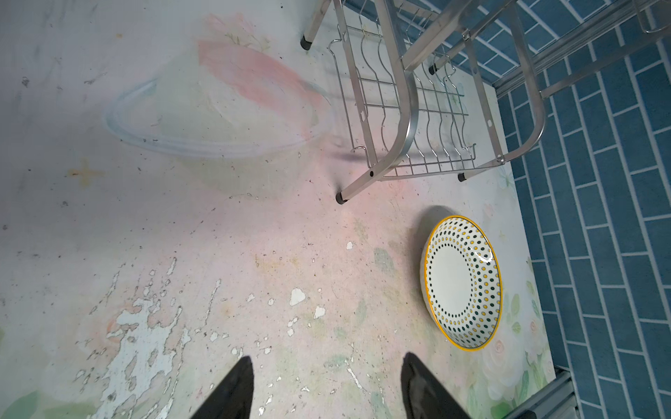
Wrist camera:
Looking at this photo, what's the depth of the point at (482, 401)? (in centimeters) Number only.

40.8

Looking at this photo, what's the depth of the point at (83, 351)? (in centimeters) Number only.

19.0

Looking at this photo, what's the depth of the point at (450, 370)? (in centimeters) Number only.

38.2

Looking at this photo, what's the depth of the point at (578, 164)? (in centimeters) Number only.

55.1

